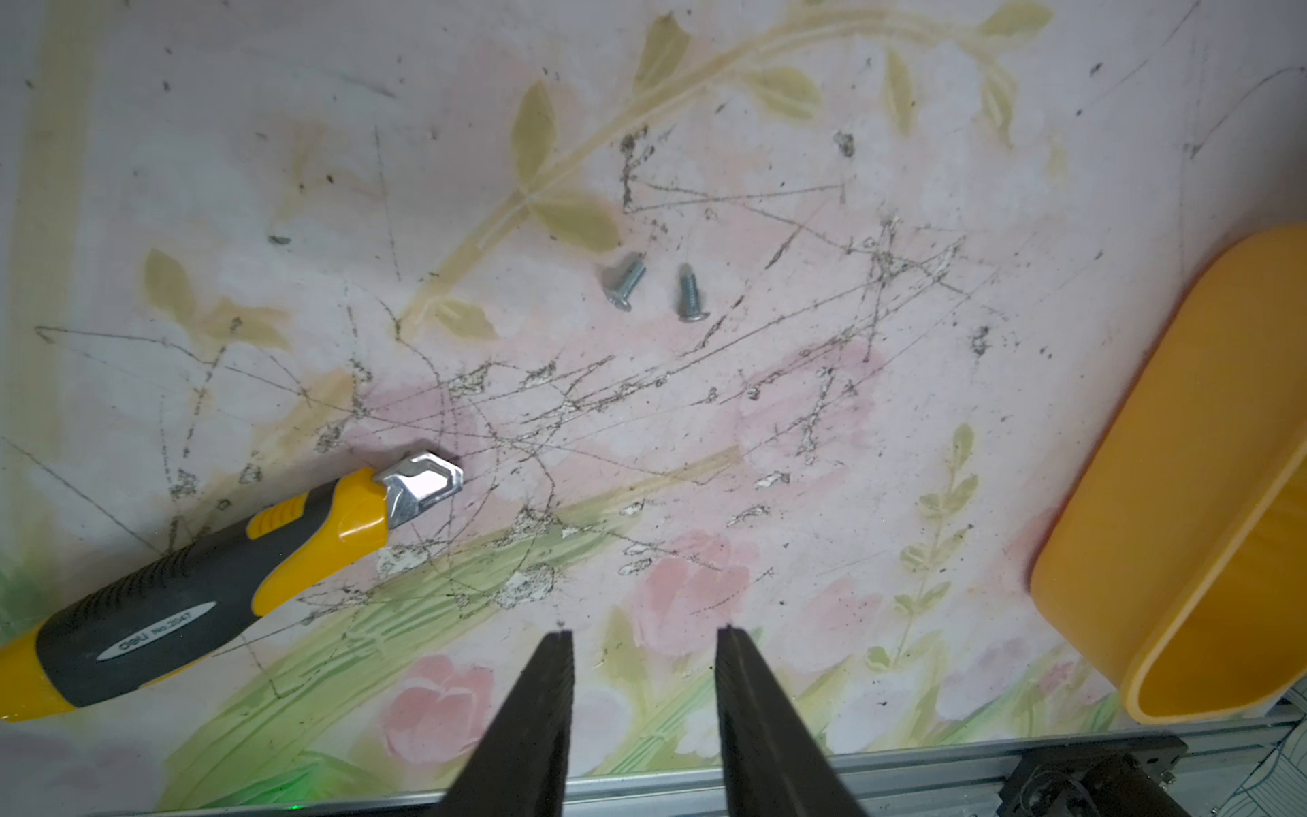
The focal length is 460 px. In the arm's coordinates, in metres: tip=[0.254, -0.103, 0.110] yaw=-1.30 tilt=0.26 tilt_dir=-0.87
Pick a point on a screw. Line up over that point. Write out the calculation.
Screw: pixel (619, 293)
Where the gripper would land: (588, 445)
Gap right in the image ≈ 0.013 m
Gap up in the image ≈ 0.058 m
Image right, in the arm's axes = (cos(yaw), sin(yaw)) = (cos(-1.30), sin(-1.30)) = (0.267, -0.964)
Image up, in the arm's axes = (-sin(yaw), cos(yaw)) = (0.964, 0.267)
Move = gap right × image right + gap up × image up = 0.013 × (0.267, -0.964) + 0.058 × (0.964, 0.267) = (0.059, 0.003) m
New position = tip + move = (0.254, -0.103) + (0.059, 0.003) = (0.313, -0.100) m
Distance to move = √(0.059² + 0.003²) = 0.059 m
Lined up to begin with (within 0.02 m)? 0.059 ≥ 0.02, so no
